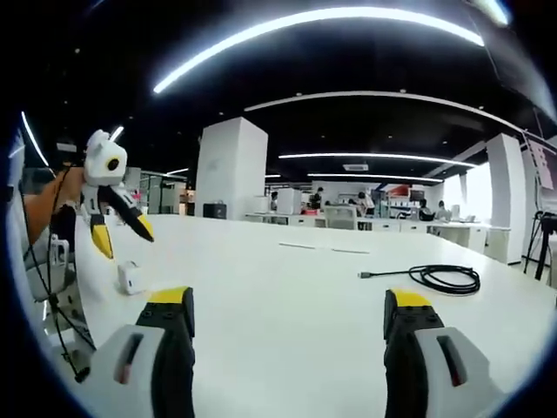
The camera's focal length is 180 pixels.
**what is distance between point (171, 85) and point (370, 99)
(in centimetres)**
333.9 centimetres

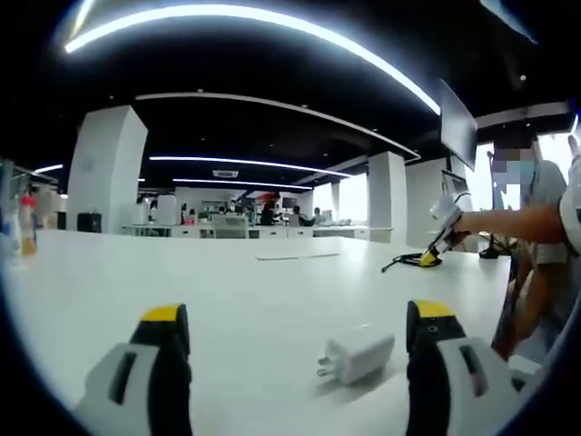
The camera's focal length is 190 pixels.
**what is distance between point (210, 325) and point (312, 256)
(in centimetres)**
48.2 centimetres

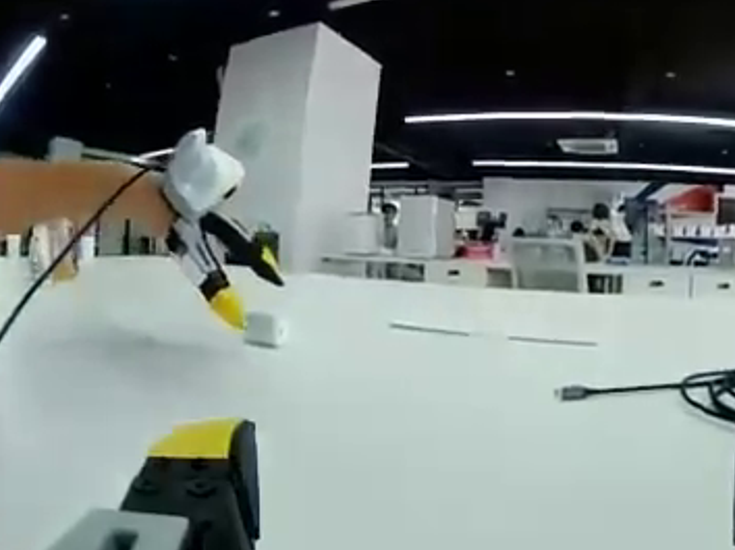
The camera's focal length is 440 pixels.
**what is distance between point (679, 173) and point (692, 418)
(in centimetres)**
569.5 centimetres

